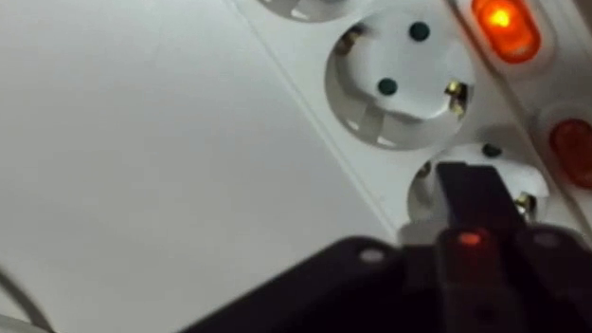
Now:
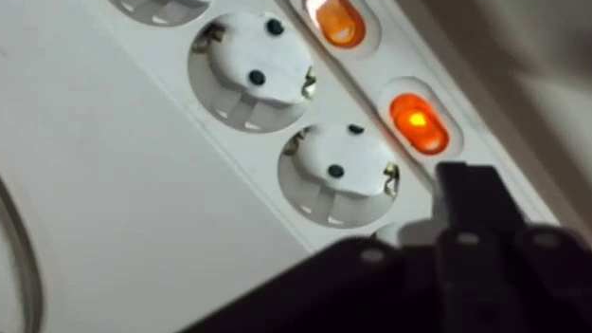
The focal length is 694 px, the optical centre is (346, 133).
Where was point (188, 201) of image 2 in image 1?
[126, 21]
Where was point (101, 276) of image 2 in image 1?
[22, 128]
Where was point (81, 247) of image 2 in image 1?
out of view
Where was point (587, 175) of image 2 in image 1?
out of view
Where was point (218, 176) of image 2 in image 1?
out of view
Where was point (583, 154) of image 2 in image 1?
out of view
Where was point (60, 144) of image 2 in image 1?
out of view
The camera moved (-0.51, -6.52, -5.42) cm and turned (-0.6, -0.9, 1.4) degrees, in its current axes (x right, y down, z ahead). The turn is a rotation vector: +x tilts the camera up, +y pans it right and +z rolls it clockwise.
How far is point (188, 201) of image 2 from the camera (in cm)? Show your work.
In image 1: (126, 21)
Lens distortion: small
Without the rotation = (126, 21) rotated by (0.6, 0.9, -1.4) degrees = (135, 19)
Disparity in y = 19 - 201 = -182 px
Pixels from centre = 19 - 133 = -114 px
Depth = (focal length × move down - pixels from centre × move ahead) / disparity = (694 × (-6.52) - (-114) × (-5.42)) / (-182) = (-4524.88 - 617.88) / (-182) = -5142.76 / (-182) = 28.3 cm
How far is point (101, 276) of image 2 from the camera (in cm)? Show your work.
In image 1: (22, 128)
Lens distortion: small
Without the rotation = (22, 128) rotated by (0.6, 0.9, -1.4) degrees = (35, 129)
Disparity in y = 129 - 276 = -147 px
Pixels from centre = 129 - 133 = -4 px
Depth = (focal length × move down - pixels from centre × move ahead) / disparity = (694 × (-6.52) - (-4) × (-5.42)) / (-147) = (-4524.88 - 21.68) / (-147) = -4546.56 / (-147) = 30.9 cm
